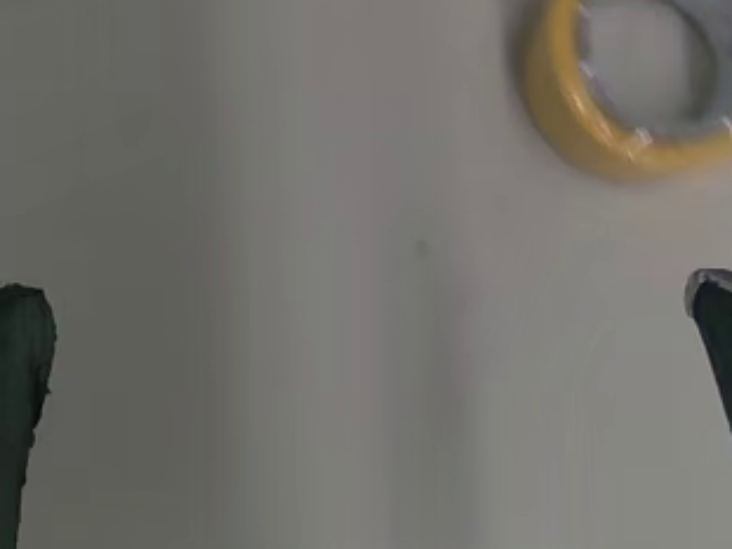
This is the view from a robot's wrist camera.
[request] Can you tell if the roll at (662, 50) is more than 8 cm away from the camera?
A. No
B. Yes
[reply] B.
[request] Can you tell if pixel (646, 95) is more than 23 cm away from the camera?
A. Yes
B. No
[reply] B.
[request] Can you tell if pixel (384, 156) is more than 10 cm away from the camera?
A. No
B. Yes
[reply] B.
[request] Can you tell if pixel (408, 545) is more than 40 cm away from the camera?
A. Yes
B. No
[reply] B.
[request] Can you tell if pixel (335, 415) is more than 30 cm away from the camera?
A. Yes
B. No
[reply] B.
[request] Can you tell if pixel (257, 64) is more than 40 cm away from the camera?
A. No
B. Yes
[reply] A.
